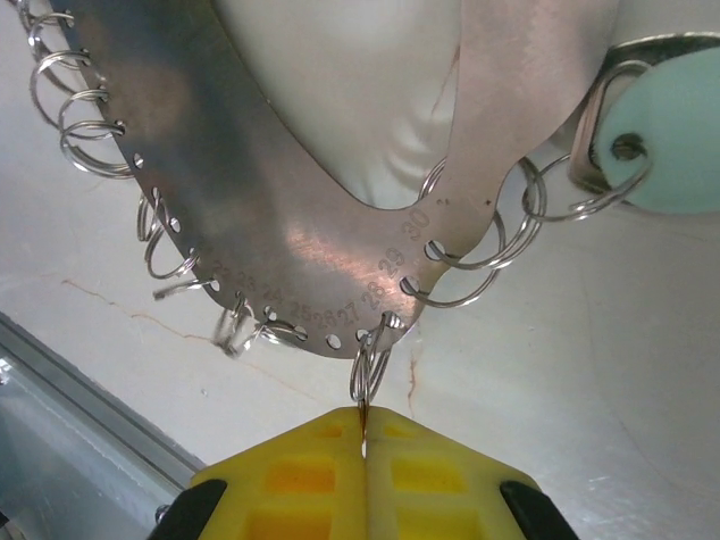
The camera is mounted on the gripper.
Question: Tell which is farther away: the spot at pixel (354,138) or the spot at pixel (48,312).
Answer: The farther one is the spot at pixel (48,312).

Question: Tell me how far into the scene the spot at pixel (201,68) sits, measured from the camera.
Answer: About 10.0 centimeters from the camera.

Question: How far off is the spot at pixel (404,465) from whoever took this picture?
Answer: 7.1 centimeters or so.

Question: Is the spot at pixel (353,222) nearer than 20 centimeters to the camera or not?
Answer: Yes.

